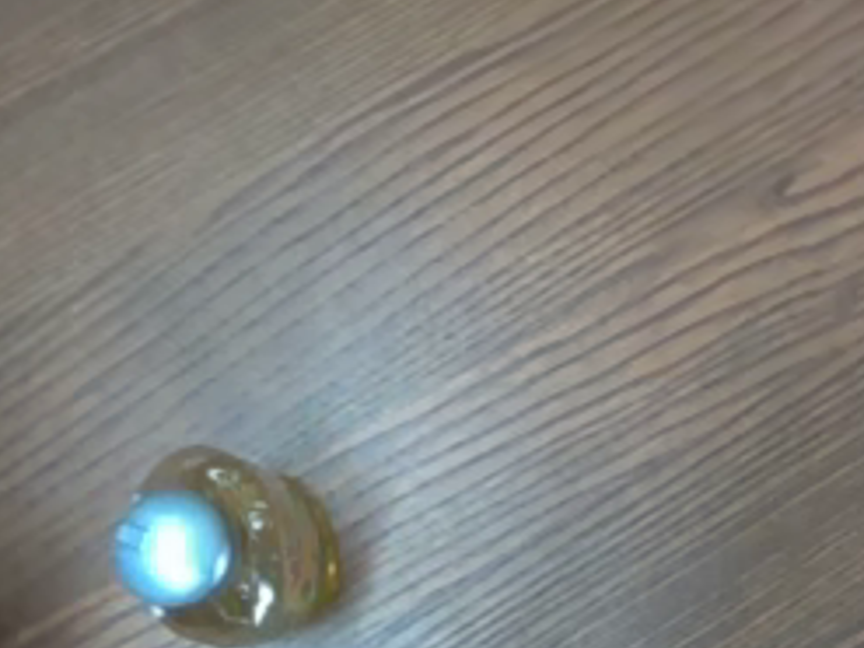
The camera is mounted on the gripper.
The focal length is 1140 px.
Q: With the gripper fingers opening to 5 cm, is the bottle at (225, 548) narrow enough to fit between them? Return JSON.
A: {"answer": false}
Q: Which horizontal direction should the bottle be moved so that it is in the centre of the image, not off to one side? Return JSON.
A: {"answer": "right"}
